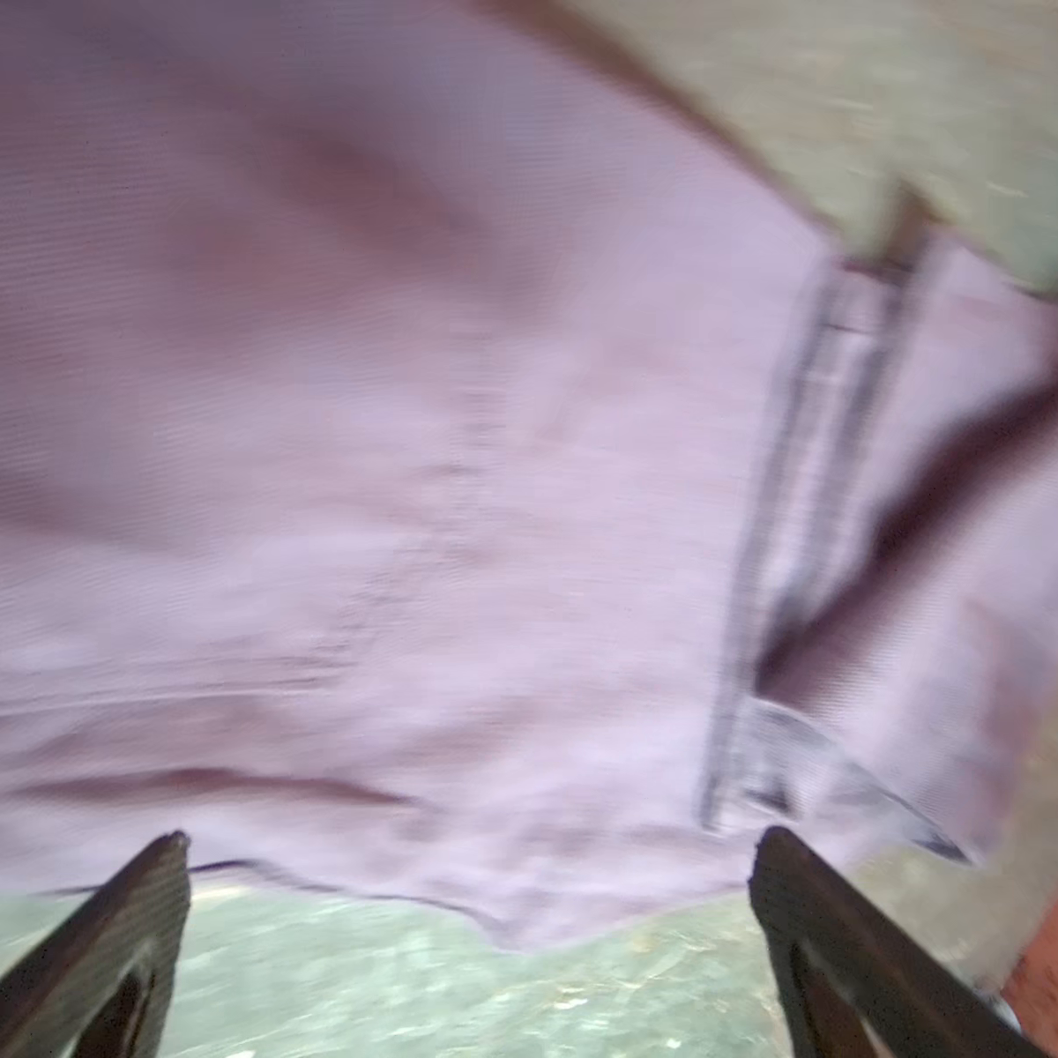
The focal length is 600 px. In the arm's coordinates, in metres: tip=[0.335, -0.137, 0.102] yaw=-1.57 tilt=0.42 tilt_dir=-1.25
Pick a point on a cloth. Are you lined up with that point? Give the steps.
Cloth: pixel (280, 443)
Going straight down, the gripper lands at: (353, 633)
Gap right in the picture ≈ -0.013 m
Gap up in the picture ≈ 0.048 m
Picture right, in the arm's axes = (cos(yaw), sin(yaw)) = (cos(-1.57), sin(-1.57)) = (0.001, -1.000)
Picture up, in the arm's axes = (-sin(yaw), cos(yaw)) = (1.000, 0.001)
Move = gap right * picture right + gap up * picture up = -0.013 * (0.001, -1.000) + 0.048 * (1.000, 0.001) = (0.048, 0.013) m
Goal = tip + move = (0.335, -0.137) + (0.048, 0.013) = (0.383, -0.124) m
Distance to move = sqrt(0.048^2 + 0.013^2) = 0.050 m
Lined up (within 0.02 m)? 0.050 >= 0.02, so no
